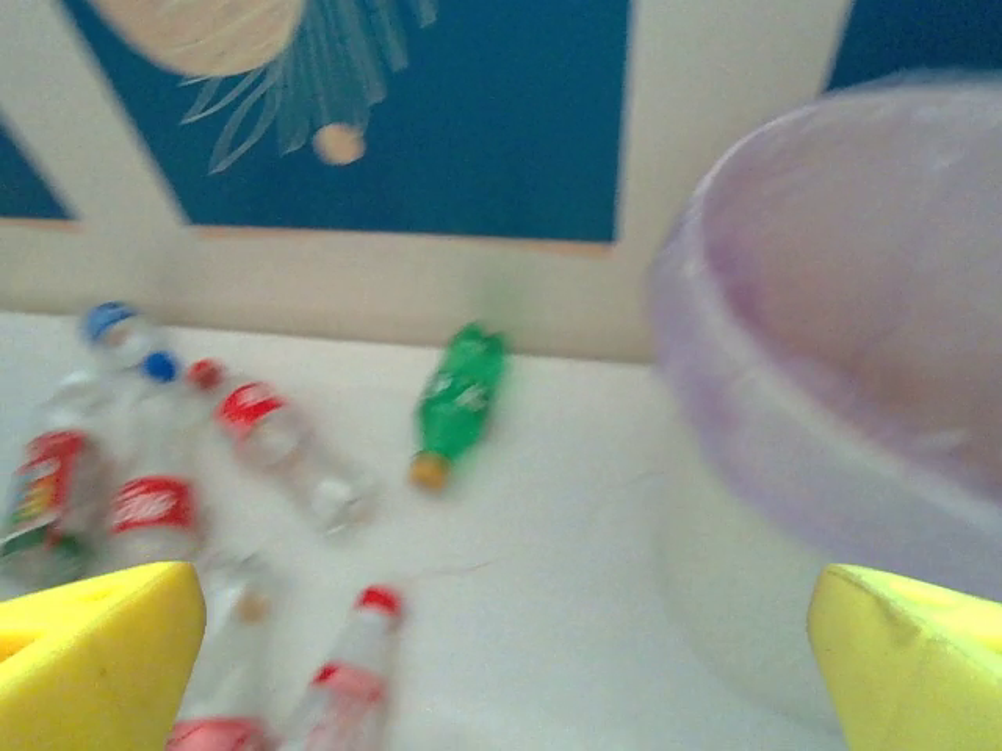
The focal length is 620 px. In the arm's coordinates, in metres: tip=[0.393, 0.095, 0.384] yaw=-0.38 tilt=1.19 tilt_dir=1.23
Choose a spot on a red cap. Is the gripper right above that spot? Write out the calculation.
Red cap: pixel (384, 598)
Where the gripper would land: below the image
Offset right in the image ≈ -0.114 m
Offset up in the image ≈ 0.133 m
Image right, in the arm's axes = (cos(yaw), sin(yaw)) = (cos(-0.38), sin(-0.38)) = (0.929, -0.371)
Image up, in the arm's axes = (-sin(yaw), cos(yaw)) = (0.371, 0.929)
Move = offset right * image right + offset up * image up = -0.114 * (0.929, -0.371) + 0.133 * (0.371, 0.929) = (-0.057, 0.166) m
Goal = tip + move = (0.393, 0.095) + (-0.057, 0.166) = (0.336, 0.261) m
Length of the move = sqrt((-0.057)^2 + 0.166^2) = 0.176 m
Lined up (within 0.02 m)? 0.176 >= 0.02, so no
